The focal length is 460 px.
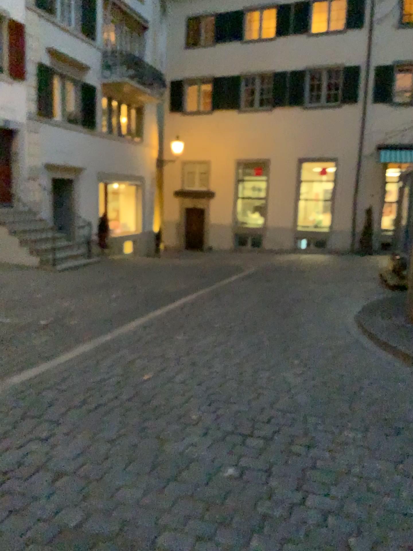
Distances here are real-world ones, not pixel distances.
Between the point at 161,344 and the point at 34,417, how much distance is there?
193 centimetres

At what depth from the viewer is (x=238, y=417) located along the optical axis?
314cm

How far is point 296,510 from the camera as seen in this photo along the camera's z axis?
2172 mm

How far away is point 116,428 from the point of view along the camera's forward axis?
9.58 ft

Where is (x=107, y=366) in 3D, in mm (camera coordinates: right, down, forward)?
(-863, 848, 4086)

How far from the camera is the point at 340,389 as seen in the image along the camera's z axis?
3.72m

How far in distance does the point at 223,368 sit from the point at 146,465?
172 centimetres

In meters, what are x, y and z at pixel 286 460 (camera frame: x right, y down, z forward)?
(0.45, 1.07, 2.61)

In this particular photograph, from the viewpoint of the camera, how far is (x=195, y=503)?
7.17ft

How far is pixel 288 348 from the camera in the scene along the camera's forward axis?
15.7 feet

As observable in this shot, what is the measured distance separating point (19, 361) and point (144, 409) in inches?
58.8

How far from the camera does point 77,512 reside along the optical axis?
2100 mm

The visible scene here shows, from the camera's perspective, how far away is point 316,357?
14.9 feet

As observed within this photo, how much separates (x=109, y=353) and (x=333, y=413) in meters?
2.19

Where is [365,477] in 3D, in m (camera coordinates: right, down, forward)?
(0.85, 1.11, 2.47)

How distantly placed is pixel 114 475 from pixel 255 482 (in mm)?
732

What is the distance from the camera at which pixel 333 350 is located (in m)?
4.75
